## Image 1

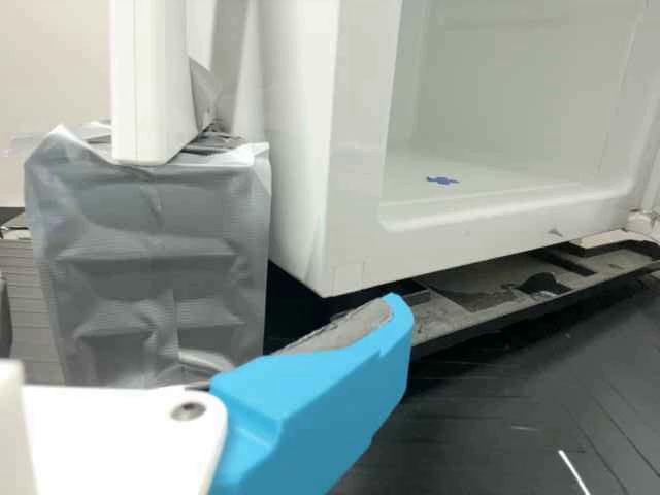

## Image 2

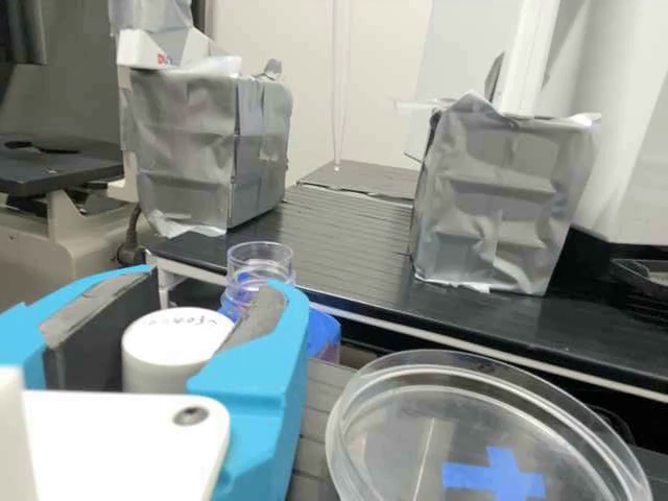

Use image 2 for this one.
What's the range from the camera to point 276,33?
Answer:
108 centimetres
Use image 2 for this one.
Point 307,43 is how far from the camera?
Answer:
106 centimetres
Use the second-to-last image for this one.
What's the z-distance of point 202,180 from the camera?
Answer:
19 centimetres
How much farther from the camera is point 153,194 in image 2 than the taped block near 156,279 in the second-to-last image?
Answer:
16 centimetres
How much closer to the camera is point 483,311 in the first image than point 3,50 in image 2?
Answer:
13 centimetres
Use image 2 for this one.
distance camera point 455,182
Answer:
28 centimetres
